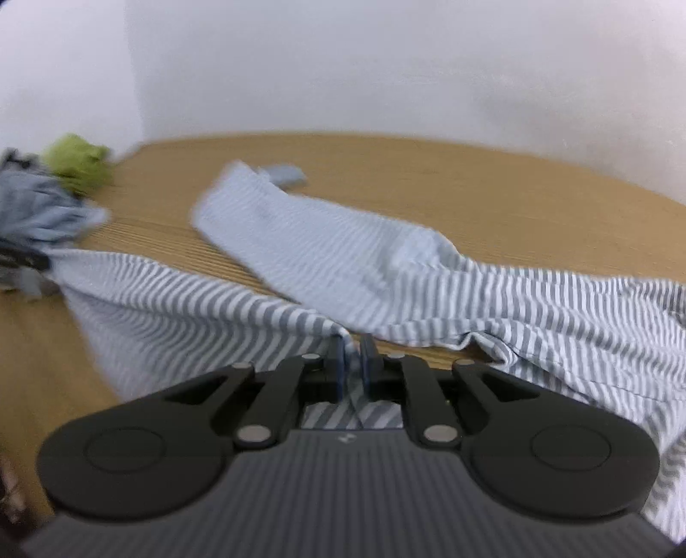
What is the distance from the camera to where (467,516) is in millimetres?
39

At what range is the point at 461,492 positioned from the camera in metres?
0.04

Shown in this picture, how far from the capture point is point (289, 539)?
0.04 m

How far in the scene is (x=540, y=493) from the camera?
4.0 cm

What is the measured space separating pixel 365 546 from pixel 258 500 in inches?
0.75

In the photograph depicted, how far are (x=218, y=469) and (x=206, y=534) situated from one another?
0.050 feet

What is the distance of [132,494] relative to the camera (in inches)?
1.49

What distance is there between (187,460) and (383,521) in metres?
0.04

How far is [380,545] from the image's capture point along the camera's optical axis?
0.114ft

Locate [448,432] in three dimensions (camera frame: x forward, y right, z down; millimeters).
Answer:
(61, 21, 29)

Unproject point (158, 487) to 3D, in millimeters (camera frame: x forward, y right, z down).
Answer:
(41, -34, 34)

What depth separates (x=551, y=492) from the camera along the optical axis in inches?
1.55

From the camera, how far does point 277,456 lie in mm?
54

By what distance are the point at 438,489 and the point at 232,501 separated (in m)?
0.04

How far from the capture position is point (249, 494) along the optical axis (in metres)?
0.04

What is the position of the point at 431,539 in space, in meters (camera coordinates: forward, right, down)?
(0.035, 0.012, 0.035)
